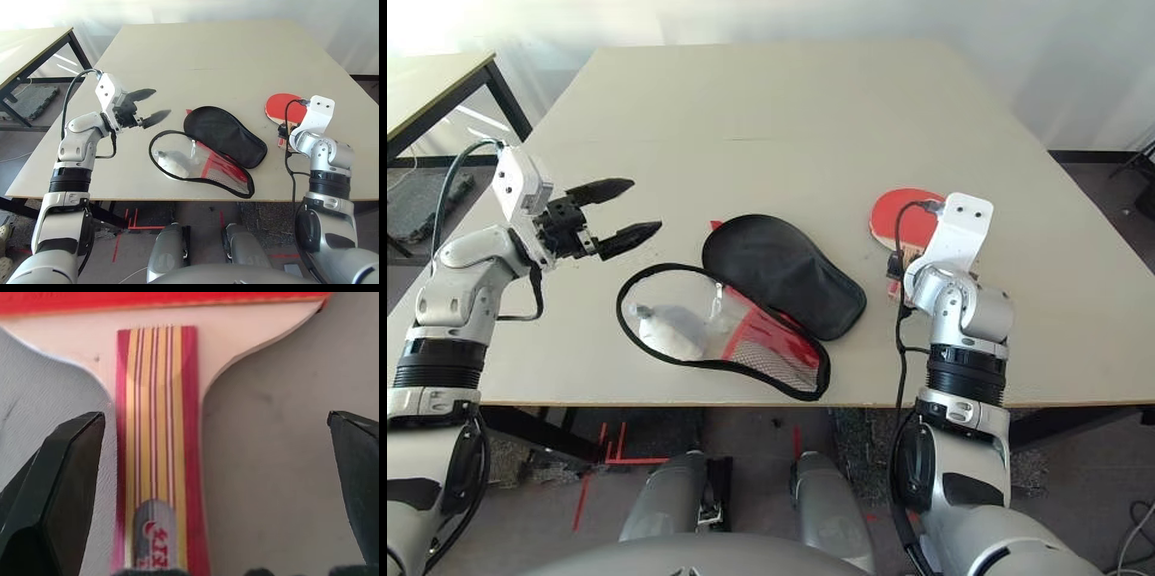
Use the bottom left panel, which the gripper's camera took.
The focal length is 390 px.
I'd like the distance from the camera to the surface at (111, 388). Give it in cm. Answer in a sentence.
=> In camera coordinates, the surface at (111, 388) has a depth of 11.8 cm.
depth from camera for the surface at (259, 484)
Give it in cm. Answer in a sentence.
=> The camera sees the surface at (259, 484) at a depth of 12.5 cm.
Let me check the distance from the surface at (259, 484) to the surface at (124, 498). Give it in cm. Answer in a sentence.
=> In the real scene, the surface at (259, 484) and the surface at (124, 498) are separated by 4.3 cm, point to point.
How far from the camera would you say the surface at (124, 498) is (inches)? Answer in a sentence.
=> The camera sees the surface at (124, 498) at a depth of 4.3 in.
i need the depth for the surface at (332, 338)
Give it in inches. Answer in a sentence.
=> The distance between the lens and the surface at (332, 338) is 5.2 in.
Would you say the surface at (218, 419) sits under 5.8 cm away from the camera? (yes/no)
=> No
